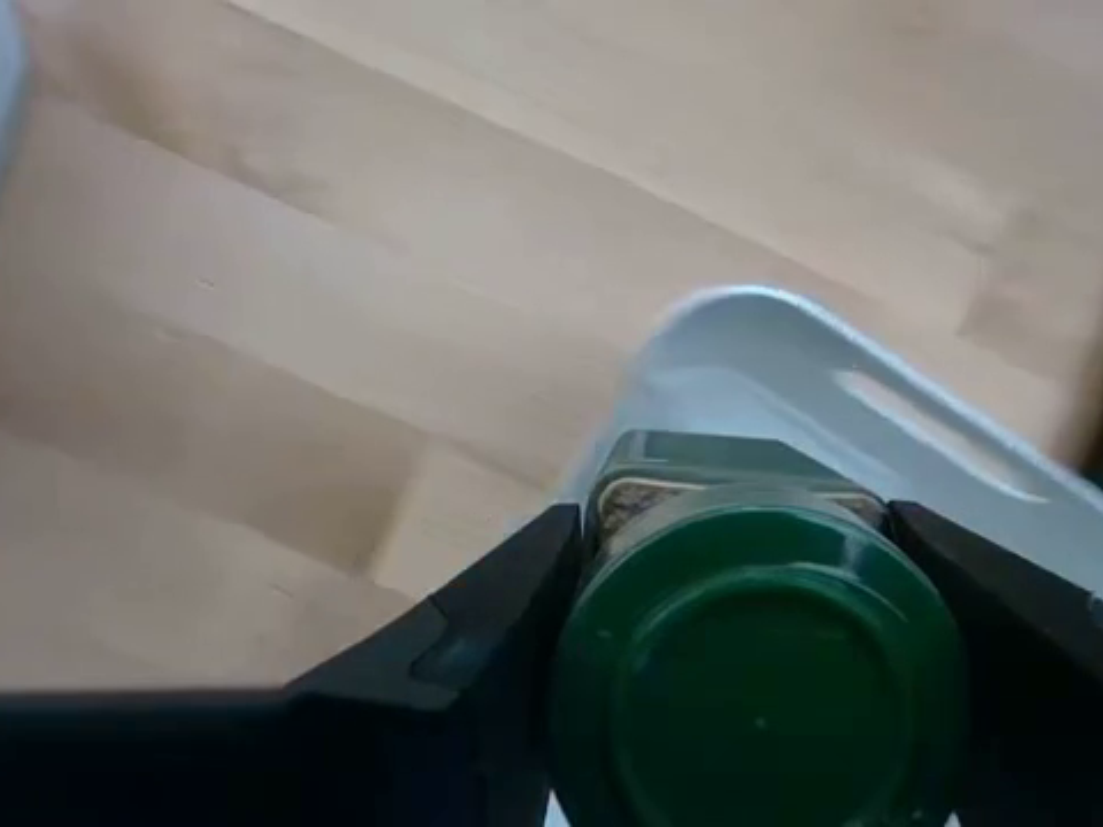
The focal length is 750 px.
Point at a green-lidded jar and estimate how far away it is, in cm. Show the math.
Pixel: (754, 667)
Edges: (561, 628), (957, 628)
Apparent size = 957 − 561 = 396 px
Real size ≈ 4.0 cm
Depth = focal length × real size ÷ apparent size = 750 × 4.0 ÷ 396 = 7.6 cm
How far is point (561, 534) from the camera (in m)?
0.09
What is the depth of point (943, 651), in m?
0.08
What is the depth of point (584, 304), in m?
0.23
